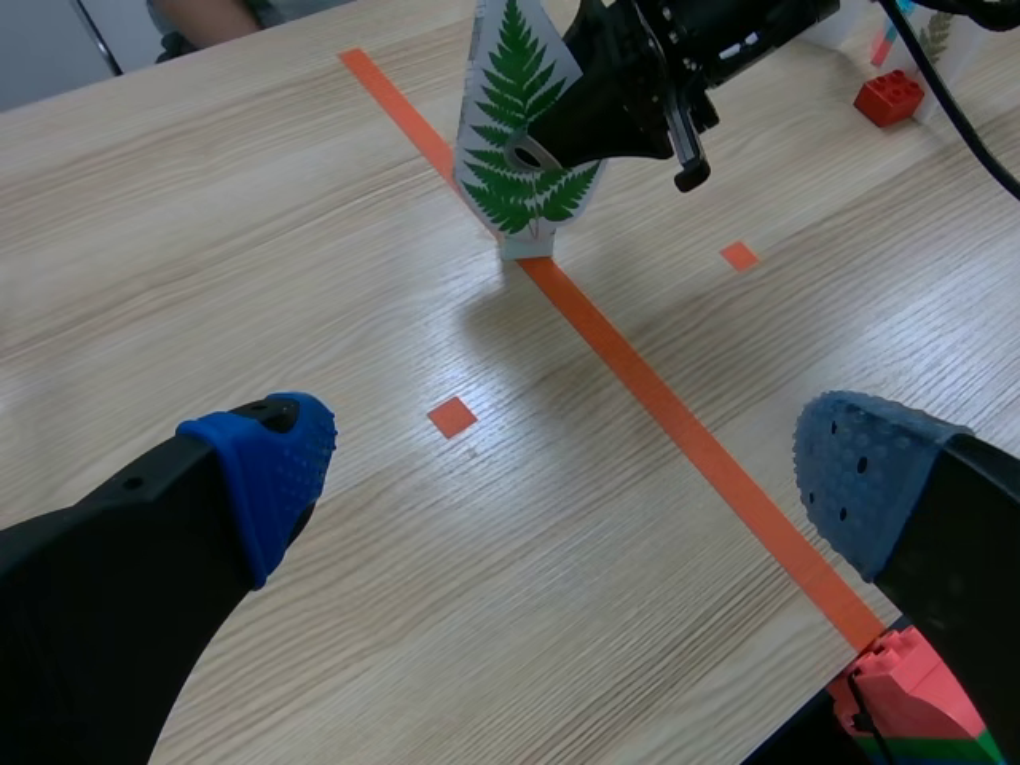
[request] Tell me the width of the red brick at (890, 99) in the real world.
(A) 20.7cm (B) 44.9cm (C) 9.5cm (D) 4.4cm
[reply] D
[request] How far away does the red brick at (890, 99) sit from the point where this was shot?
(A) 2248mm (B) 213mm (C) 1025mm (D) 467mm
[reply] D
